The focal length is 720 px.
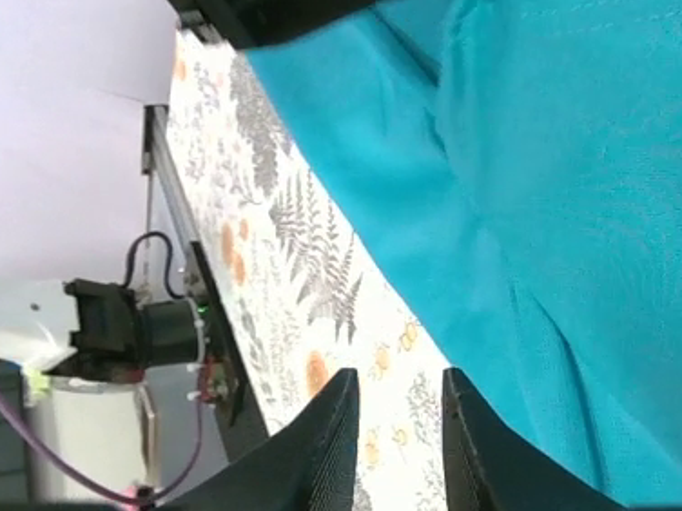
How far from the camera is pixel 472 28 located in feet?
0.81

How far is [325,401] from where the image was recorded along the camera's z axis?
0.400ft

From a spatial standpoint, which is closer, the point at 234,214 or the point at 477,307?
the point at 477,307

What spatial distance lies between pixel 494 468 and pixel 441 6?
0.25m

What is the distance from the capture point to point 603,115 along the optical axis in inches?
8.29

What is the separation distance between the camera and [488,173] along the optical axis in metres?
0.26

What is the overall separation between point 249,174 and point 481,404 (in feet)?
1.56

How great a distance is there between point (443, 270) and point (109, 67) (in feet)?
2.19

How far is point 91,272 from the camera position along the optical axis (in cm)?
102.8

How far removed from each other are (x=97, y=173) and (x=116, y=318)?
1.161 ft

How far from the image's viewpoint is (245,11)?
0.26 m

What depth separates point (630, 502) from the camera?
0.697 feet

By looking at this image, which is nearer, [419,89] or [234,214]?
[419,89]

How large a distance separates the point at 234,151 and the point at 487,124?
0.38m

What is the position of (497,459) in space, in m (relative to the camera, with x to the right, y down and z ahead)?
(0.021, 0.027, 0.092)

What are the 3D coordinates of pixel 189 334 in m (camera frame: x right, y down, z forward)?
(-0.140, 0.074, 0.677)

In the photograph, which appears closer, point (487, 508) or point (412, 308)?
point (487, 508)

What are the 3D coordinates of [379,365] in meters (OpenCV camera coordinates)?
(0.021, 0.059, 0.382)

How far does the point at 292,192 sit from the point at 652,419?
1.079 feet

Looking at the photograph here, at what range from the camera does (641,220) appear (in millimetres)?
199

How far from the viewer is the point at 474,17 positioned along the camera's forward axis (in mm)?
244

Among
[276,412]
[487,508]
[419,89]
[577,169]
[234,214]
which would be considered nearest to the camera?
[487,508]

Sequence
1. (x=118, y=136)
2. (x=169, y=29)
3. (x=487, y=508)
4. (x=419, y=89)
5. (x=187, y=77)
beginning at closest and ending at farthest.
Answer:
(x=487, y=508) → (x=419, y=89) → (x=187, y=77) → (x=169, y=29) → (x=118, y=136)
